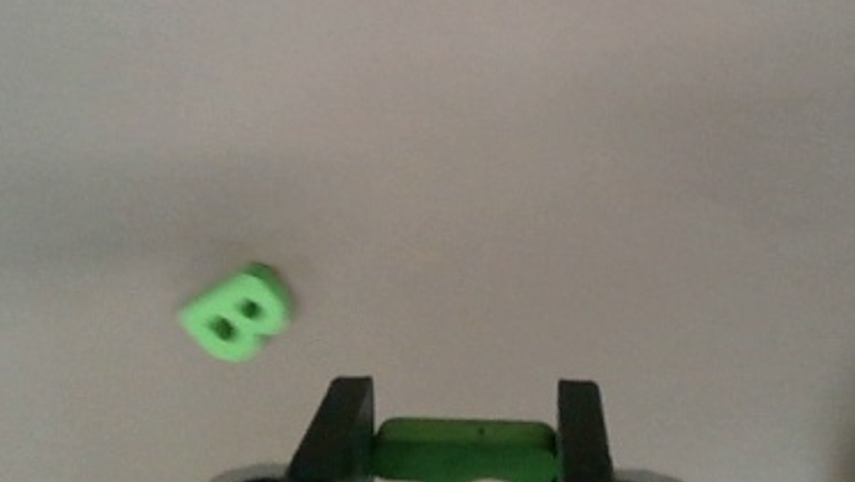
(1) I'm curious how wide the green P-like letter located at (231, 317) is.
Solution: ~33 millimeters
